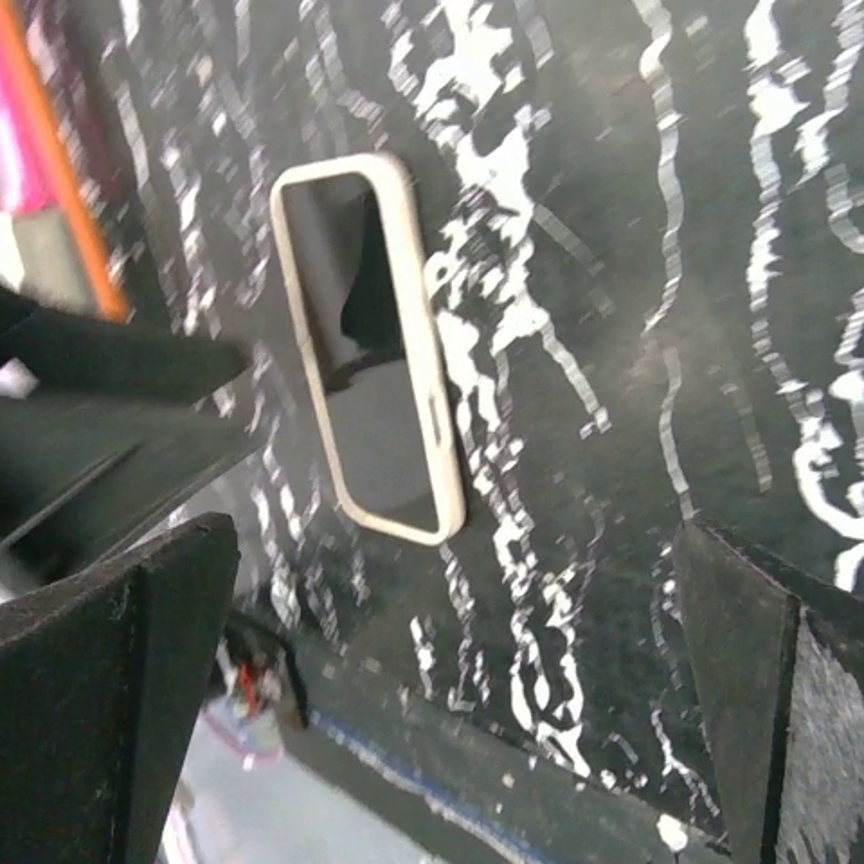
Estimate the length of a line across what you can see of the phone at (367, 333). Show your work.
Physical size ≈ 16.0 cm
Endpoints: (333, 161), (408, 540)
Size in pixels = √((408 − 333)² + (540 − 161)²) = 386 px
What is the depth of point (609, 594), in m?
0.277
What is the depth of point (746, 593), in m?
0.107
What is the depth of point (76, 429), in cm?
23.0
